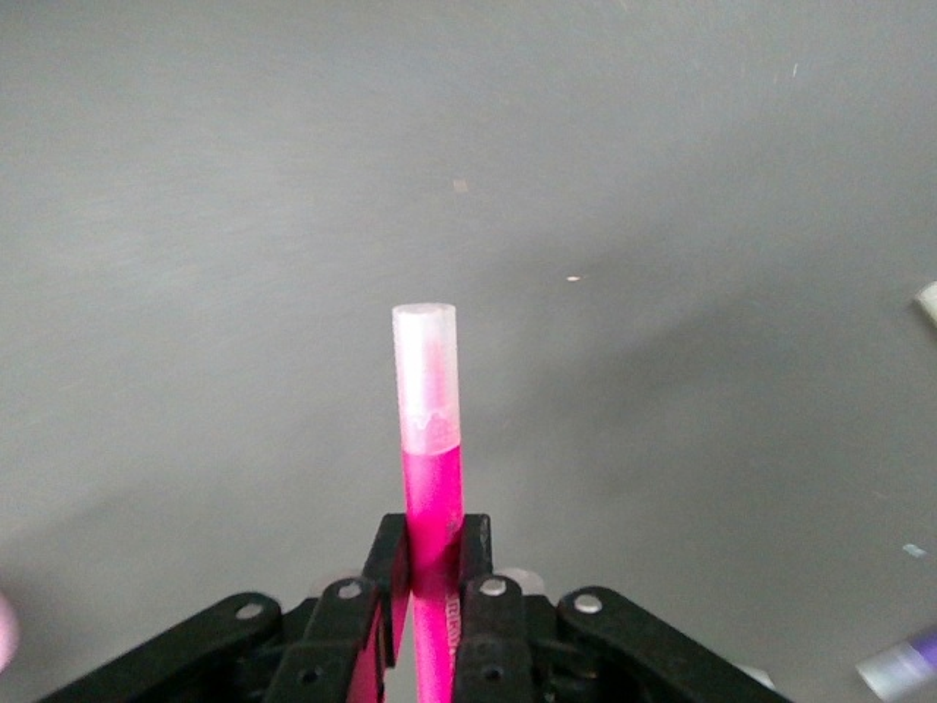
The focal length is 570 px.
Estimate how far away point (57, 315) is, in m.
0.286
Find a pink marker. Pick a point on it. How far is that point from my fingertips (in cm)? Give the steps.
Where the fingertips would meet: pixel (437, 572), depth ≈ 16.4 cm
Pink marker: pixel (425, 328), depth ≈ 13.4 cm
Ahead = object depth - fingertip depth = 13.4 - 16.4 = -3.0 cm
Right of the fingertips ≈ -0.1 cm
Down from the fingertips ≈ -6.9 cm
Distance = √(ahead² + right² + down²) = √((-3.0)² + (-0.1)² + (-6.9)²) = 7.5 cm
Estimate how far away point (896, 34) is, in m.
0.275
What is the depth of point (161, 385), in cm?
29.8
